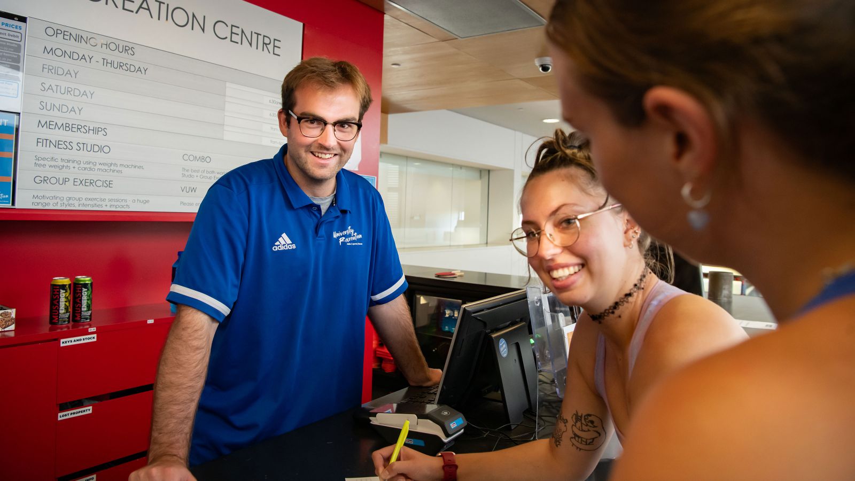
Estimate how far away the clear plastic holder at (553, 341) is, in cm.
187.5
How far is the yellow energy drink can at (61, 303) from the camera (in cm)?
230.5
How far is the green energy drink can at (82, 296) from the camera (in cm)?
237.7
